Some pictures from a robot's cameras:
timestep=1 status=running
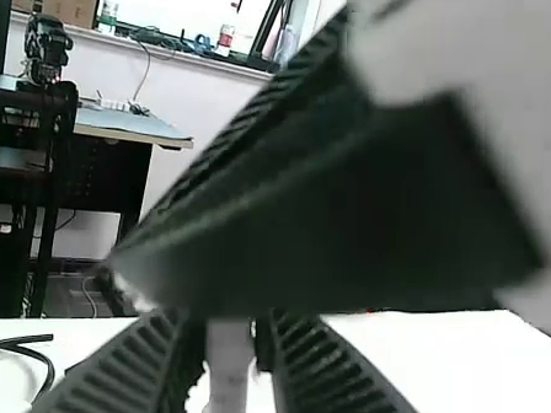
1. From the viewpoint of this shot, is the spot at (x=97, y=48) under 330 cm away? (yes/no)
Yes.
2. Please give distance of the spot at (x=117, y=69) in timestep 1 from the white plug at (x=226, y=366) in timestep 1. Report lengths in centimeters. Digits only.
163.5
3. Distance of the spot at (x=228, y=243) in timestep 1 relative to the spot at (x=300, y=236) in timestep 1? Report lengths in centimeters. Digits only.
1.5
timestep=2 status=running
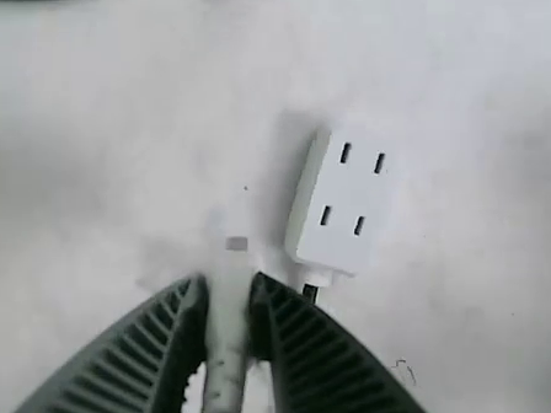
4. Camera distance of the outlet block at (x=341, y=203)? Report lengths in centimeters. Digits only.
18.6
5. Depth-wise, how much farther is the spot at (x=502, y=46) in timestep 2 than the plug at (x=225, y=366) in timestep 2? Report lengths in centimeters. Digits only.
7.1
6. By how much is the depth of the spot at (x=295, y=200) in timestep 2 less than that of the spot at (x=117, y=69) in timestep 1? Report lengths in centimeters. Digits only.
143.5
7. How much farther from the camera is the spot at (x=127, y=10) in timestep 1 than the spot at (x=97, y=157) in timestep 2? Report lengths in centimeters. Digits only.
147.1
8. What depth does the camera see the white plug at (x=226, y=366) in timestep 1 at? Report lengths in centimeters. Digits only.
12.0
